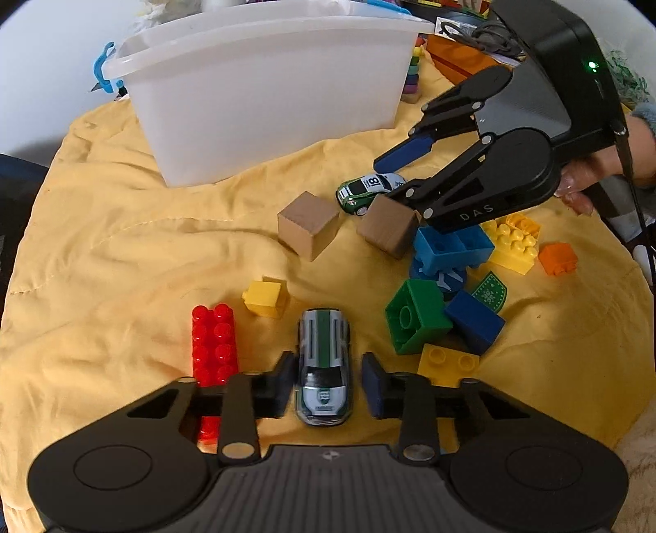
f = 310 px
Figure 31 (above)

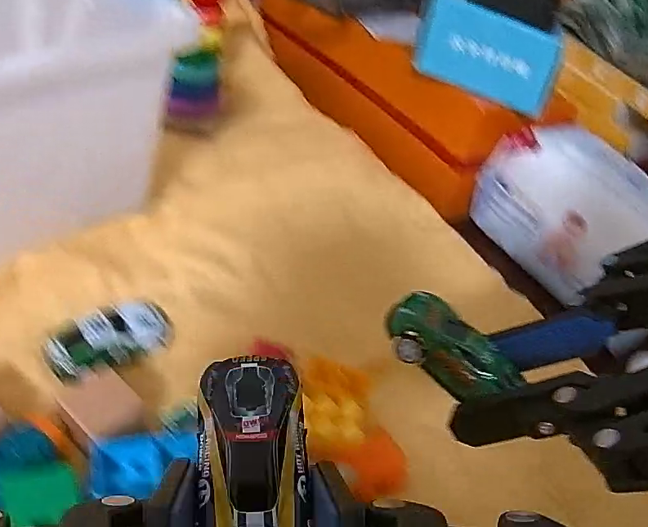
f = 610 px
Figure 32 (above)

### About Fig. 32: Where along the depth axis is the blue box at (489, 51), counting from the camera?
~39.3 cm

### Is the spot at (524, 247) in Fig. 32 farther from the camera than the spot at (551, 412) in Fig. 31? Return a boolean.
True

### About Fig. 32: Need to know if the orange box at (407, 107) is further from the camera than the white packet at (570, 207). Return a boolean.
True

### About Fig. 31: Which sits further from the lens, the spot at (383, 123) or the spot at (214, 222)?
The spot at (383, 123)

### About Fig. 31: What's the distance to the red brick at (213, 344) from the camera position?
~14.4 cm

